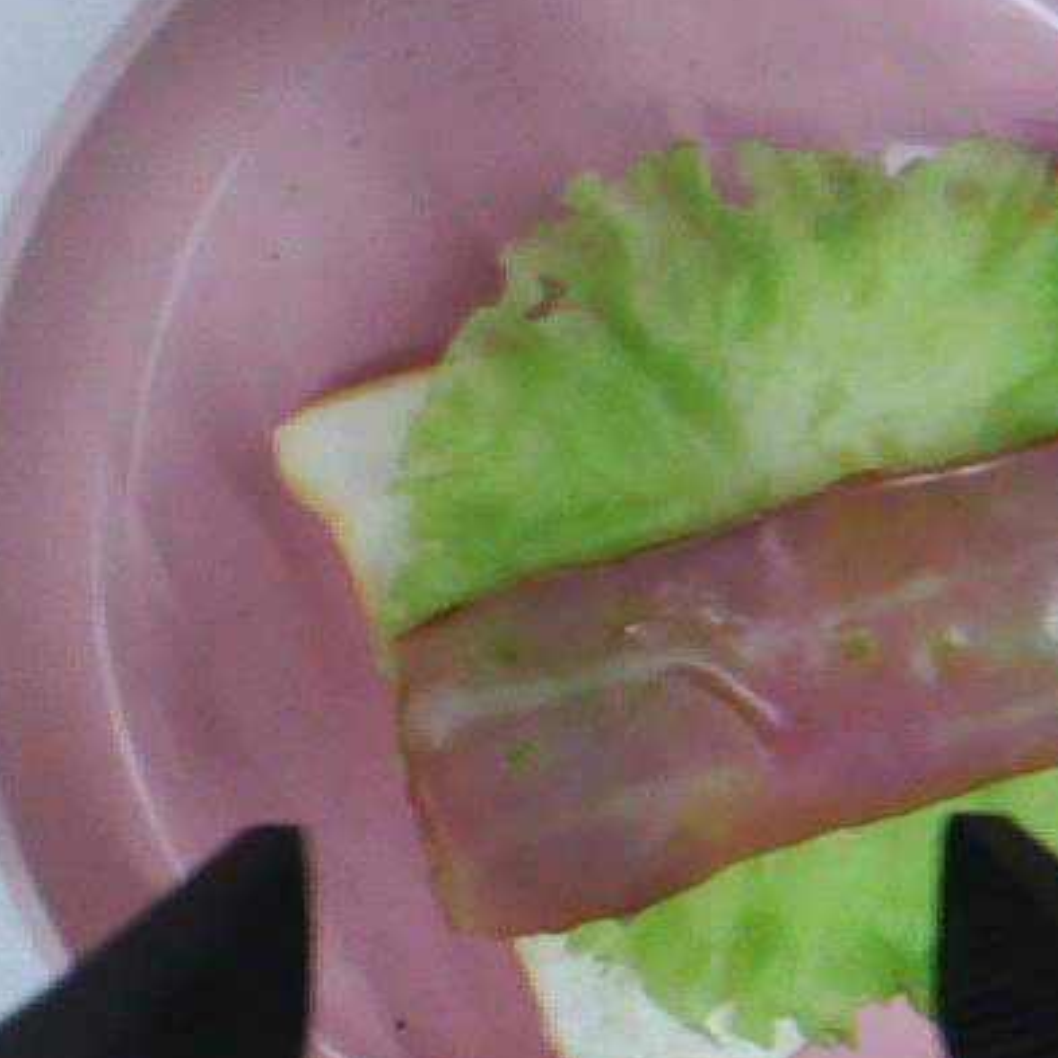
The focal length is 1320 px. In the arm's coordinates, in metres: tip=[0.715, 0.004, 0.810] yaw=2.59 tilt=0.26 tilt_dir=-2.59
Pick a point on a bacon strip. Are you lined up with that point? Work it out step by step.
Bacon strip: pixel (889, 644)
Spot straight below the gripper: (574, 790)
Offset right in the picture ≈ 0.039 m
Offset up in the picture ≈ 0.017 m
Picture right, in the arm's axes = (cos(yaw), sin(yaw)) = (cos(2.59), sin(2.59)) = (-0.852, 0.524)
Picture up, in the arm's axes = (-sin(yaw), cos(yaw)) = (-0.524, -0.852)
Move = offset right × picture right + offset up × picture up = 0.039 × (-0.852, 0.524) + 0.017 × (-0.524, -0.852) = (-0.042, 0.006) m
Target = tip + move = (0.715, 0.004) + (-0.042, 0.006) = (0.673, 0.010) m
Distance to move = √((-0.042)² + 0.006²) = 0.042 m
Lined up (within 0.02 m)? 0.042 ≥ 0.02, so no
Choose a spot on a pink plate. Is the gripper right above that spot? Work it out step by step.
Pink plate: pixel (275, 195)
Spot straight below the gripper: (574, 790)
Offset right in the picture ≈ -0.037 m
Offset up in the picture ≈ 0.072 m
Picture right, in the arm's axes = (cos(yaw), sin(yaw)) = (cos(2.59), sin(2.59)) = (-0.852, 0.524)
Picture up, in the arm's axes = (-sin(yaw), cos(yaw)) = (-0.524, -0.852)
Move = offset right × picture right + offset up × picture up = -0.037 × (-0.852, 0.524) + 0.072 × (-0.524, -0.852) = (-0.006, -0.081) m
Target = tip + move = (0.715, 0.004) + (-0.006, -0.081) = (0.709, -0.077) m
Distance to move = √((-0.006)² + (-0.081)²) = 0.081 m
Lined up (within 0.02 m)? 0.081 ≥ 0.02, so no
